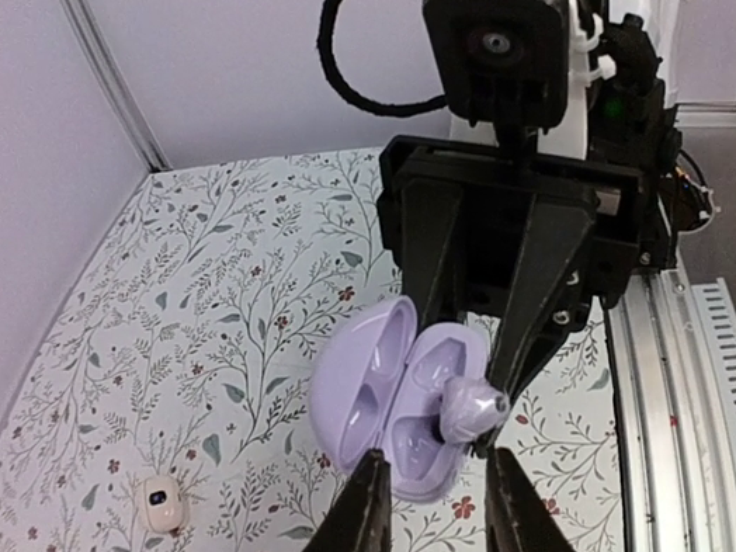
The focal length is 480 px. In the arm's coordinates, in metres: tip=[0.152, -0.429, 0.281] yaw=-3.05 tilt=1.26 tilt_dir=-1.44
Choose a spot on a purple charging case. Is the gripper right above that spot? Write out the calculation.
Purple charging case: at (379, 377)
Spot straight below the gripper: (444, 480)
Gap right in the picture: about -0.014 m
Gap up in the picture: about 0.023 m
Picture right, in the arm's axes = (cos(yaw), sin(yaw)) = (cos(-3.05), sin(-3.05)) = (-0.996, -0.091)
Picture up, in the arm's axes = (-sin(yaw), cos(yaw)) = (0.091, -0.996)
Move = gap right * picture right + gap up * picture up = -0.014 * (-0.996, -0.091) + 0.023 * (0.091, -0.996) = (0.016, -0.022) m
Goal = tip + move = (0.152, -0.429) + (0.016, -0.022) = (0.168, -0.451) m
Distance to move = sqrt(0.016^2 + (-0.022)^2) = 0.027 m
Lined up (within 0.02 m)? 0.027 >= 0.02, so no
